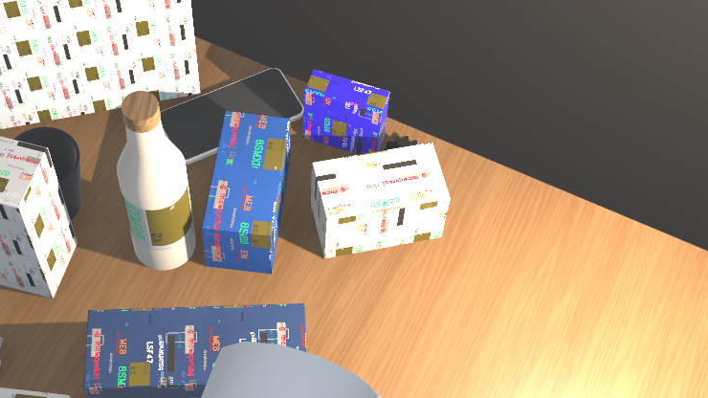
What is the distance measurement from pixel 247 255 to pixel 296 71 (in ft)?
2.55

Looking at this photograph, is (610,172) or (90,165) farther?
(610,172)

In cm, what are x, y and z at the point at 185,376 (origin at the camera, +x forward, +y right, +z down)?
(100.8, -14.4, 15.1)

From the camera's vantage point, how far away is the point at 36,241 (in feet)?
3.40

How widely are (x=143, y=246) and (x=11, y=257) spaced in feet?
0.39

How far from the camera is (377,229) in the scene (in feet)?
3.71

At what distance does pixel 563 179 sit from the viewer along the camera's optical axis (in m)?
1.76

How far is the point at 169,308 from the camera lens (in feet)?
3.41

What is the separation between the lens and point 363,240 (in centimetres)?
114.3

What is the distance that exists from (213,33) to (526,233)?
848mm

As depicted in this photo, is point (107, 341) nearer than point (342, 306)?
Yes

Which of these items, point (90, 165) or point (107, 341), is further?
point (90, 165)

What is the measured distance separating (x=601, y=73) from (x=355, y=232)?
1.848ft

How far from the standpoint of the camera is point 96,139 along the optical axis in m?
1.22

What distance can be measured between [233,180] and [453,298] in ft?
0.79

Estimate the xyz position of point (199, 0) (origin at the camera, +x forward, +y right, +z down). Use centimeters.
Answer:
(181.8, -23.7, -30.5)

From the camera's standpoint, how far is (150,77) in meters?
1.21

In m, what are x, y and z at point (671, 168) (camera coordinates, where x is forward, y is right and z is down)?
(1.632, 0.441, -0.042)

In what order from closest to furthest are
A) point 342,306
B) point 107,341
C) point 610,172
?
point 107,341 → point 342,306 → point 610,172

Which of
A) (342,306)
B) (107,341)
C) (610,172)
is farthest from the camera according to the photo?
(610,172)

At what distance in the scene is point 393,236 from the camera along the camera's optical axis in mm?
1151

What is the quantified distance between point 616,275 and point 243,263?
0.37 meters

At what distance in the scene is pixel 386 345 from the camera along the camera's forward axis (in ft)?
3.65
